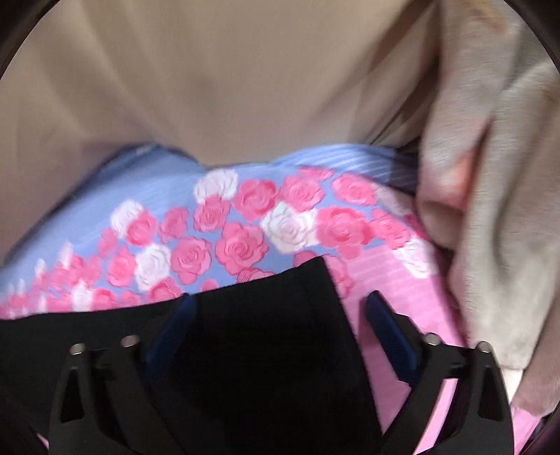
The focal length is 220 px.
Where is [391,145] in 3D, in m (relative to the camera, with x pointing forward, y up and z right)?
(0.140, 0.068, 0.084)

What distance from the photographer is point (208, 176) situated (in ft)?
0.450

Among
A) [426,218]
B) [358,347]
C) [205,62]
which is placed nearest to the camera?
[205,62]

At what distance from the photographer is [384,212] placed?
116mm

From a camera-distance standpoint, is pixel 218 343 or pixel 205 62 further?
pixel 218 343

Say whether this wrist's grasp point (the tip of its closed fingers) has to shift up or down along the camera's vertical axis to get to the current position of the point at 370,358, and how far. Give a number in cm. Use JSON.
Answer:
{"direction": "down", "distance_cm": 2.8}

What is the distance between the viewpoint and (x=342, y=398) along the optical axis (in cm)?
7.8

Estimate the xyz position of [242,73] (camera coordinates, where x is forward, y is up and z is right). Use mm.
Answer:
(81, 77, -18)

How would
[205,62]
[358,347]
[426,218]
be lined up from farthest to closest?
1. [426,218]
2. [358,347]
3. [205,62]

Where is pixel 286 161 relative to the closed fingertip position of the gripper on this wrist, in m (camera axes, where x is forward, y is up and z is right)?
(0.008, 0.085, 0.002)

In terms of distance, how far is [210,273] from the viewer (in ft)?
0.351

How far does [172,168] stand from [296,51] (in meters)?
0.119

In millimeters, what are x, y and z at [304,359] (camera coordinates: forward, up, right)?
(90, -59, 11)

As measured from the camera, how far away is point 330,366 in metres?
0.088

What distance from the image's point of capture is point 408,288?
9.5 cm

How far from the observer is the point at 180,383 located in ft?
0.267

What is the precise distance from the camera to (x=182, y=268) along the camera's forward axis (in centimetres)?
10.9

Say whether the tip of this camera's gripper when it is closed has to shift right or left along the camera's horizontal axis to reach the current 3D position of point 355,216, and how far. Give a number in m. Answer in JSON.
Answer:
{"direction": "right", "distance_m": 0.040}

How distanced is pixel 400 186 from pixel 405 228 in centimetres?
3.2

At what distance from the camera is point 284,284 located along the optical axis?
10.6 cm

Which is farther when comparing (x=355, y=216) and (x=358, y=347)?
(x=355, y=216)

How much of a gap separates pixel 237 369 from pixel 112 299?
3.56 inches

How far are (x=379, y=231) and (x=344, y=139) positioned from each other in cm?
7.1

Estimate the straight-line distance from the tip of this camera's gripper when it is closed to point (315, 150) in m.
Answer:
0.097

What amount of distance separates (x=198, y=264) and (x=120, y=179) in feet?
0.396

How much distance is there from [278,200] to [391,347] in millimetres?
97

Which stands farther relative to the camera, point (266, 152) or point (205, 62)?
point (266, 152)
